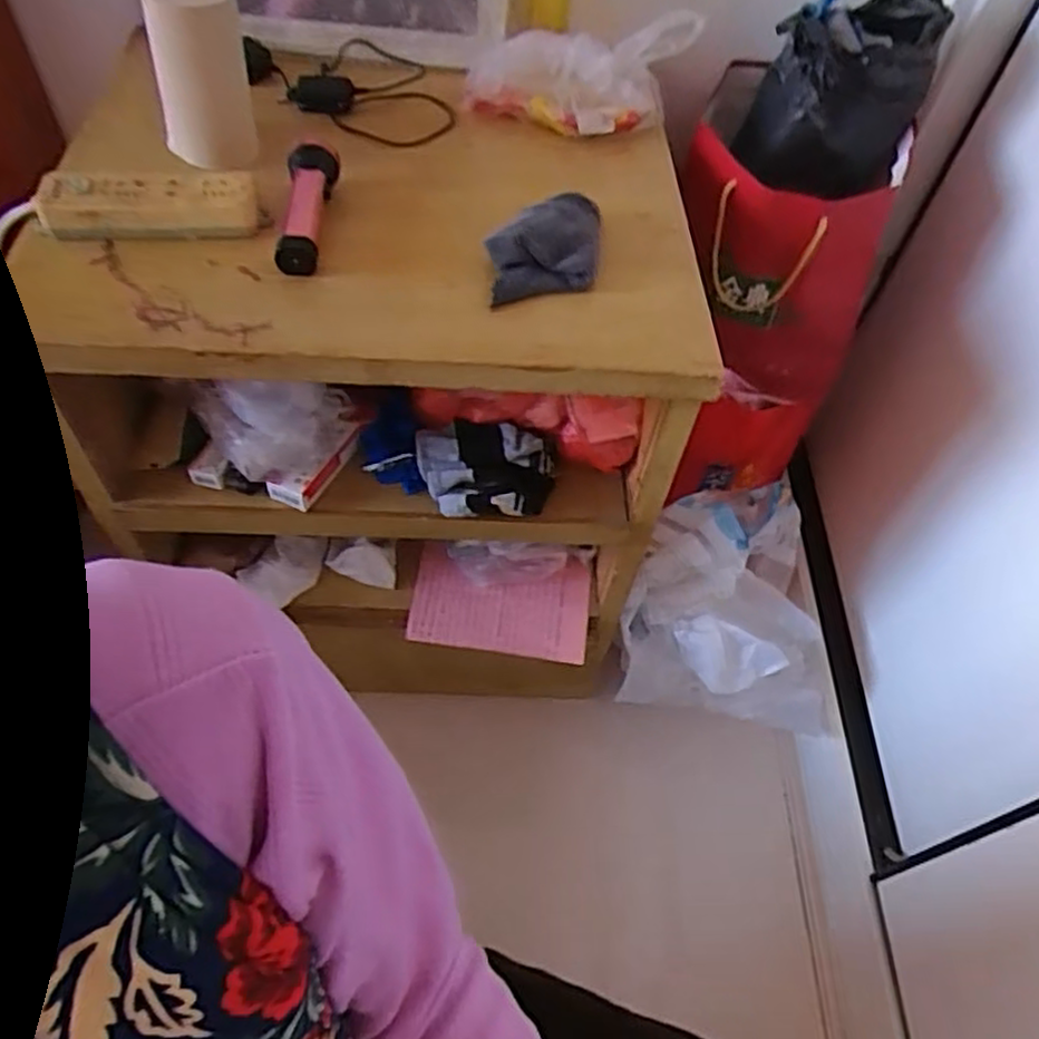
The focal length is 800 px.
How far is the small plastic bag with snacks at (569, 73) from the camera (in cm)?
75.7
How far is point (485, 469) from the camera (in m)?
0.75
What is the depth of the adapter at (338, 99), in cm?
77.7
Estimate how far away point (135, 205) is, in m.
0.61
